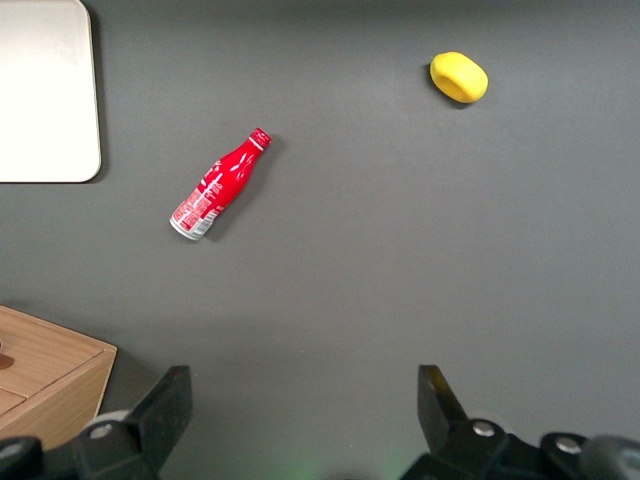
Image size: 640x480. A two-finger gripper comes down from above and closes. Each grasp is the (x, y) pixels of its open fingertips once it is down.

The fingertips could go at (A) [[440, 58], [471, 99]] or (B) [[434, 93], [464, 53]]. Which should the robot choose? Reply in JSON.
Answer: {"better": "B", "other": "slips"}

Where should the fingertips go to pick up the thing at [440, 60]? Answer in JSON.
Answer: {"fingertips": [[442, 101], [470, 56]]}

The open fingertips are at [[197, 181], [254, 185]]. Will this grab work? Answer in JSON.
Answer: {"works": true}

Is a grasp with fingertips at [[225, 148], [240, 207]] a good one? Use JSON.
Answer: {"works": true}

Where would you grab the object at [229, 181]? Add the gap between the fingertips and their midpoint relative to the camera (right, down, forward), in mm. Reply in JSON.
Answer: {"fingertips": [[206, 167], [243, 199]], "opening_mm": 72, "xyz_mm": [-146, -84, 568]}

